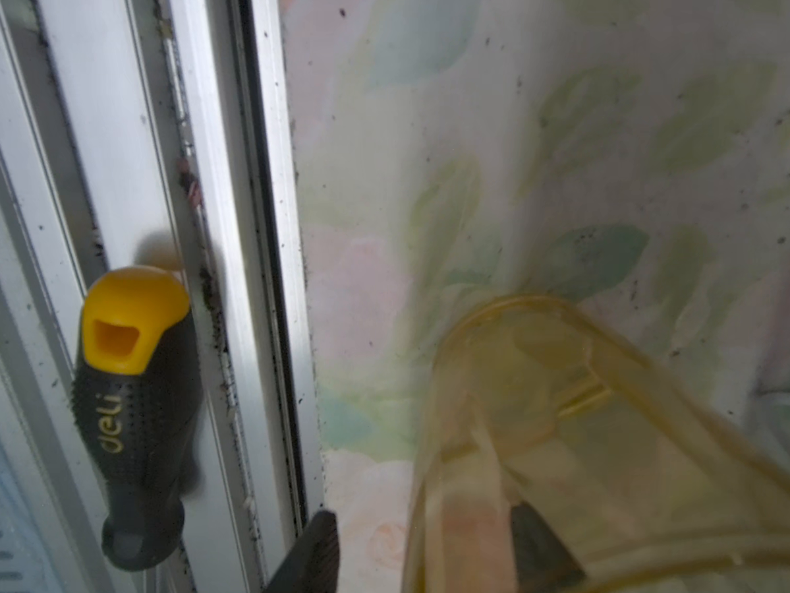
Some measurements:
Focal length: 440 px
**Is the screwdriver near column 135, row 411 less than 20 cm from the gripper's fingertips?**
Yes

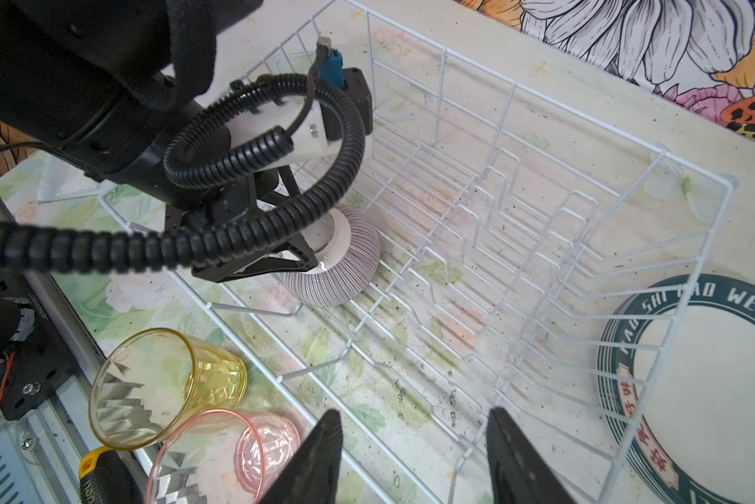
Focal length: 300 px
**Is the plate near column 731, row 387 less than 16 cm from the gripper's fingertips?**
No

